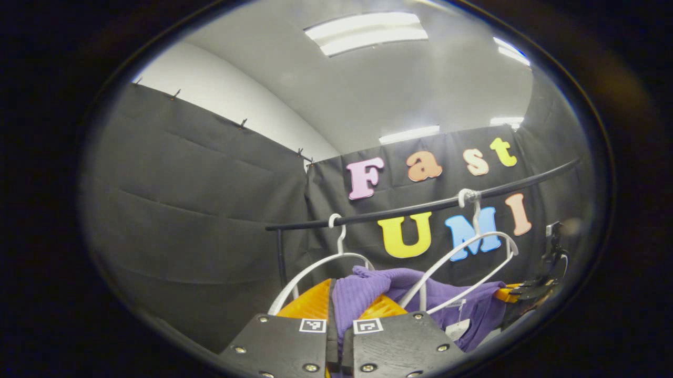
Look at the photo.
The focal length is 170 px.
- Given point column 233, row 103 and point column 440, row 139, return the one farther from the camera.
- point column 233, row 103
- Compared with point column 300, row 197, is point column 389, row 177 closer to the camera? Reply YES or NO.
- YES
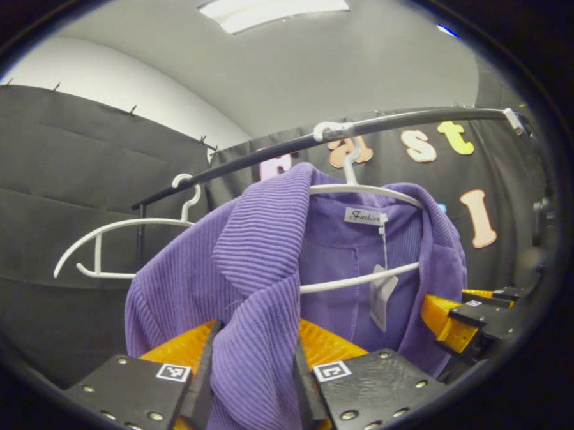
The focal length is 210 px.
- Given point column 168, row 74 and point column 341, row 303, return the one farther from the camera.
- point column 168, row 74
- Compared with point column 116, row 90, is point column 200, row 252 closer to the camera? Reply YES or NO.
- YES
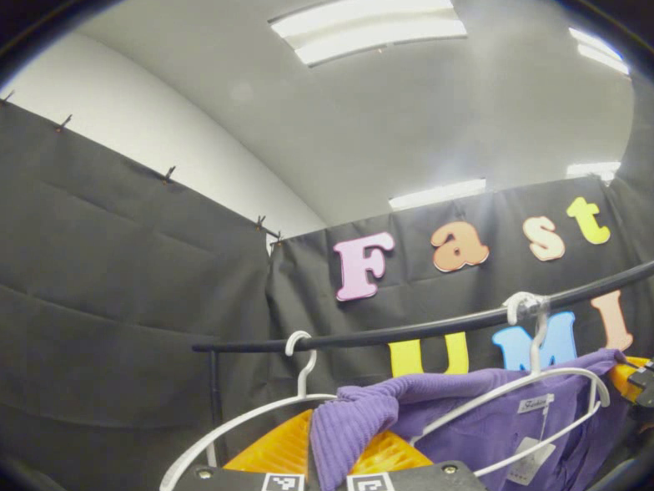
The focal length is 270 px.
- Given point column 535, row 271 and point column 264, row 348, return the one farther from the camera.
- point column 535, row 271
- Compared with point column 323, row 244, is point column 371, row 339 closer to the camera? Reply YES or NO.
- YES
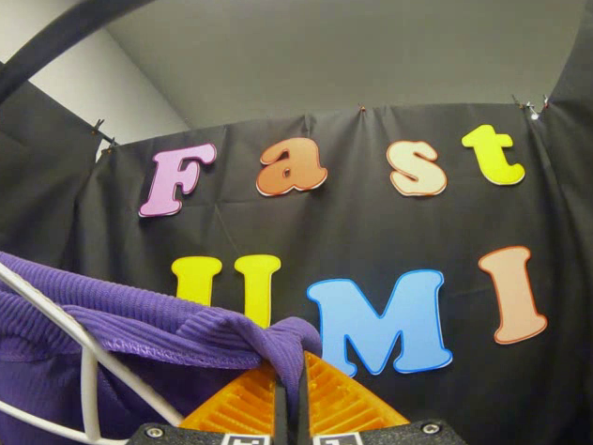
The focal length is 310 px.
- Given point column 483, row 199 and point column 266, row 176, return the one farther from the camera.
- point column 266, row 176
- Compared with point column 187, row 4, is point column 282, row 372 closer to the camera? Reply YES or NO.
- YES
